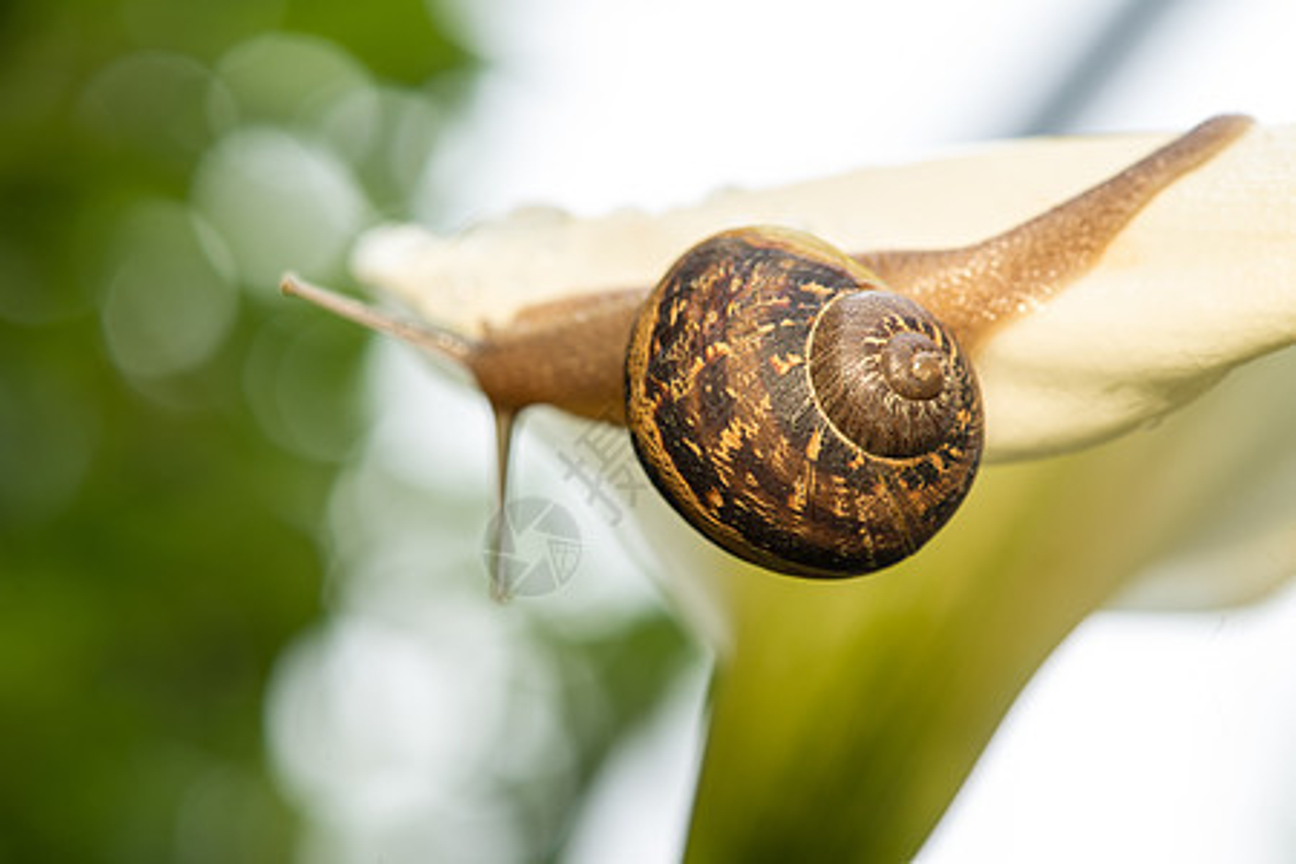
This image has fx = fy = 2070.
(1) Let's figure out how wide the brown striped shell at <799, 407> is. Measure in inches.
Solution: About 1.1 in
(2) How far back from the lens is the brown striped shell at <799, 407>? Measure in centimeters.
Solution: About 16.1 cm
